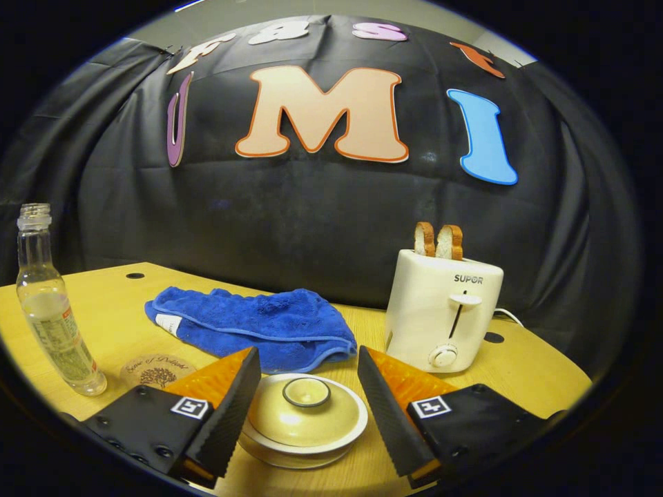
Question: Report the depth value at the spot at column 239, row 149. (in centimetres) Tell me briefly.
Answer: 43.1cm.

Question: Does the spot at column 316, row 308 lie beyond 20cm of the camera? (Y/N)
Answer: Y

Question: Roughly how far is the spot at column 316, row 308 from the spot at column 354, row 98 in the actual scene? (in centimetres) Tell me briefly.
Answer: approx 50.9cm

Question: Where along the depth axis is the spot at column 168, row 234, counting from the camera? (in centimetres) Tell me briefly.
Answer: The spot at column 168, row 234 sits about 52.6cm away.

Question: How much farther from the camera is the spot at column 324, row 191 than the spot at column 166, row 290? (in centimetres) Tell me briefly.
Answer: I'd say 11.6cm.

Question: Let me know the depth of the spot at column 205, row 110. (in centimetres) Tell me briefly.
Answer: The spot at column 205, row 110 sits about 42.6cm away.

